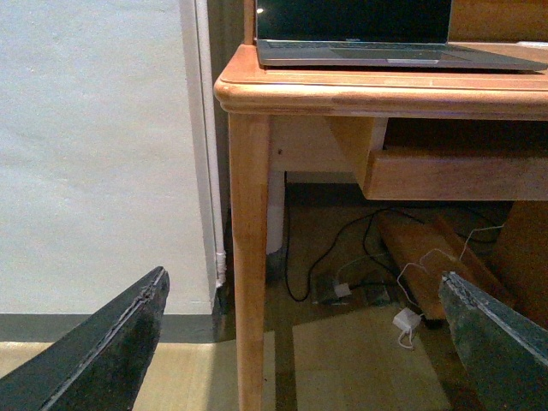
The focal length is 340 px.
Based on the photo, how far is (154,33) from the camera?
0.532 meters

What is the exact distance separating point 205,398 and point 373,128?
2.486ft

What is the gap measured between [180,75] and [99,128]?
0.584 feet

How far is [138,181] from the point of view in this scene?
2.189ft

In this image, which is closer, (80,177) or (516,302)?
(80,177)

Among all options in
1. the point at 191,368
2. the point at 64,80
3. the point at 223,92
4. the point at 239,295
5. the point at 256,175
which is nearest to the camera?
the point at 223,92

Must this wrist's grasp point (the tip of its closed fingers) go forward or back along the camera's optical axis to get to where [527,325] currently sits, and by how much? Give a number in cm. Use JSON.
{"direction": "back", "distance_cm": 2.5}

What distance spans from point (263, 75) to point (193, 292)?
0.643 metres

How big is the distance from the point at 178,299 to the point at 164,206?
26.9 centimetres

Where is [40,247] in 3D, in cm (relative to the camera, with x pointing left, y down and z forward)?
(51.1, 8.2, 74.3)

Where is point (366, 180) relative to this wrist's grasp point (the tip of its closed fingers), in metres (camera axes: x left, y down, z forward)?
(-0.083, -0.051, 0.238)

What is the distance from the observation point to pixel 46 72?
55.5cm

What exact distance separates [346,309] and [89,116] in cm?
85.4

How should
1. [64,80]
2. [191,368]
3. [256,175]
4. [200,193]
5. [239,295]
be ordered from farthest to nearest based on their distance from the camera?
[191,368] > [200,193] > [64,80] > [239,295] > [256,175]

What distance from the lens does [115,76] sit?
0.563m

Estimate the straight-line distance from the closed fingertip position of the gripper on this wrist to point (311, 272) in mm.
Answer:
1122

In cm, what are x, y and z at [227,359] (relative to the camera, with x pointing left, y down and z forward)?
(12.1, 39.0, 89.2)

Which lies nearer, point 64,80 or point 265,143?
point 265,143

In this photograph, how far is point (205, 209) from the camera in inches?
29.04

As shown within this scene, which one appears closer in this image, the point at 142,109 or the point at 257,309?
the point at 257,309

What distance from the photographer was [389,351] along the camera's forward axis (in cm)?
92.4

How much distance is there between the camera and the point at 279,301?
1076 millimetres

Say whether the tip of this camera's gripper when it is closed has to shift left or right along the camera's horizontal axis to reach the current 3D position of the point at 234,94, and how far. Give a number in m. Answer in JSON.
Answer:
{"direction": "left", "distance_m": 0.042}

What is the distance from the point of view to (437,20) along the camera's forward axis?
0.524m

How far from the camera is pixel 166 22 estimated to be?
20.70 inches

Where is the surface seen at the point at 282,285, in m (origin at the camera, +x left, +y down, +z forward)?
(-0.031, 0.251, 1.141)

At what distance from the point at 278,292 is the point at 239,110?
2.930 ft
